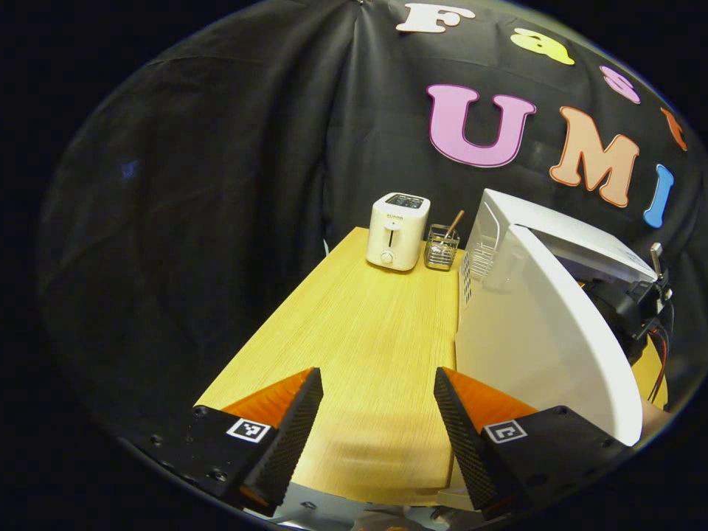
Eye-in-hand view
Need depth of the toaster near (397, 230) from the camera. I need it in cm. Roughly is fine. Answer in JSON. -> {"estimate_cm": 49}
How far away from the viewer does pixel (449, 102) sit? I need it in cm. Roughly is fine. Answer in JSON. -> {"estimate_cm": 49}
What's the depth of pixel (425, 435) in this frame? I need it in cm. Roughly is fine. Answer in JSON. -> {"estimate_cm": 21}
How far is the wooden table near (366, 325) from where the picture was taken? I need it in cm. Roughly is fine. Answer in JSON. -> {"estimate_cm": 39}
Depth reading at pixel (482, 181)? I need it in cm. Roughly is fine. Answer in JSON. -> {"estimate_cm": 57}
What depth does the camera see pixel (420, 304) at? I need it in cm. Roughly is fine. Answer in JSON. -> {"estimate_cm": 45}
